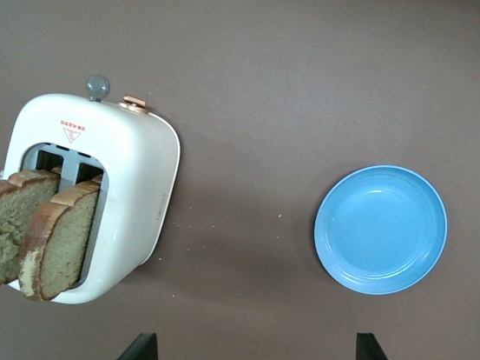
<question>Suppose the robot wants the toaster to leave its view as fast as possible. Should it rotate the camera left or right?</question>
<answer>right</answer>
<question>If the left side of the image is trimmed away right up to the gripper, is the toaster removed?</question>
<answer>yes</answer>
